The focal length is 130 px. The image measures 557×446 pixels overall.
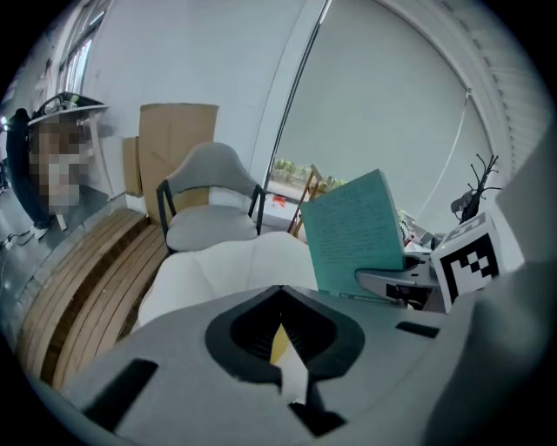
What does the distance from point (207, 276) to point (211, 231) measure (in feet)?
0.717

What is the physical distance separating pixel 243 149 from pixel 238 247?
0.616m

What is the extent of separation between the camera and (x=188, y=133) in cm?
64.7

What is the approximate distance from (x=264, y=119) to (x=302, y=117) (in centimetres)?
32.5

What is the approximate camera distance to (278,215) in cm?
98.6

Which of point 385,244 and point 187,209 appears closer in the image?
point 385,244

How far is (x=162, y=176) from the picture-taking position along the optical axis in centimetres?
79.5

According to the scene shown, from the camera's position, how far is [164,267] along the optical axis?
0.424m

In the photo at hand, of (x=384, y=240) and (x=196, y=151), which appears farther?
(x=196, y=151)

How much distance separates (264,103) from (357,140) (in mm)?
736

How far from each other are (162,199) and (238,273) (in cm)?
49.0

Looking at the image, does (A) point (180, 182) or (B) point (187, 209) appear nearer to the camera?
(A) point (180, 182)

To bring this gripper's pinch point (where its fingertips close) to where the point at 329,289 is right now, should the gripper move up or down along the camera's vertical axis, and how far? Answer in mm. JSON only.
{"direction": "down", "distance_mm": 73}

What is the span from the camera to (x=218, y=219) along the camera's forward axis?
701 mm

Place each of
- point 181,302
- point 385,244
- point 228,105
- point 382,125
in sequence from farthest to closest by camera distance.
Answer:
point 382,125 > point 228,105 > point 181,302 > point 385,244

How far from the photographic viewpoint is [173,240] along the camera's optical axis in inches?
19.38

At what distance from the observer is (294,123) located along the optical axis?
2.639 feet

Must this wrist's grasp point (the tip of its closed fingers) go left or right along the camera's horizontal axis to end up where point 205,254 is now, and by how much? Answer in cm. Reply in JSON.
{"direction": "left", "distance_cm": 31.5}

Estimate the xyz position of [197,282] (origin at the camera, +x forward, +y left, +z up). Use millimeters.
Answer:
(475, 340, -256)

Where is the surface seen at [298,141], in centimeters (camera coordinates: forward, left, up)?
(87.9, -14.4, 59.8)

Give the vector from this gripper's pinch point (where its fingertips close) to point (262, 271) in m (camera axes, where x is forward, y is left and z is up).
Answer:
(0.473, 0.083, -0.175)

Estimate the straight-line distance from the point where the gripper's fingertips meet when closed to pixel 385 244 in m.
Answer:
0.152

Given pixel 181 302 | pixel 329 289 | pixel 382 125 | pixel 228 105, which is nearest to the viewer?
pixel 329 289

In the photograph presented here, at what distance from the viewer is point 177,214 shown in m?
0.635

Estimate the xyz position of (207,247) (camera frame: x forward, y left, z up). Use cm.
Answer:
(52.3, 30.7, -11.2)

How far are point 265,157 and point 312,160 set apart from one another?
393 millimetres

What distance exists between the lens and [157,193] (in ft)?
1.462
